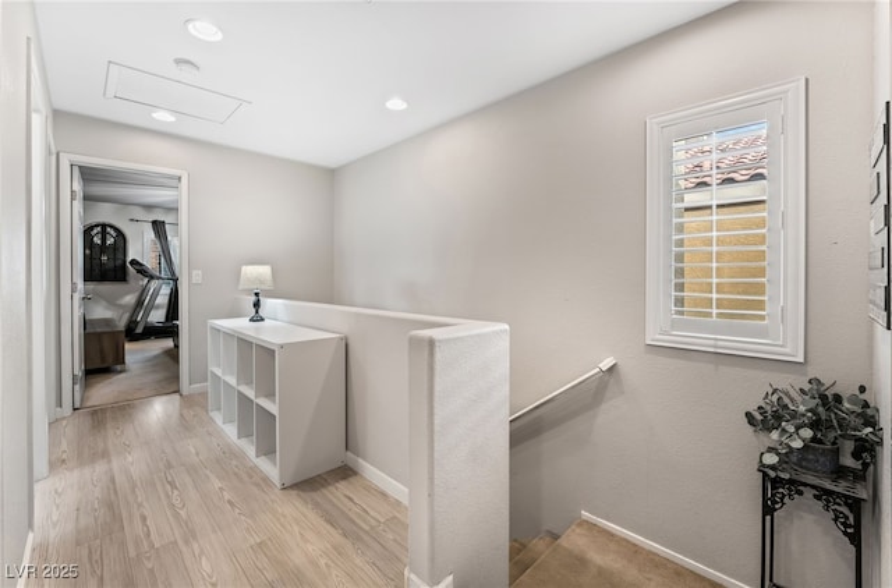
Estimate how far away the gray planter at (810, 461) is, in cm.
140.6
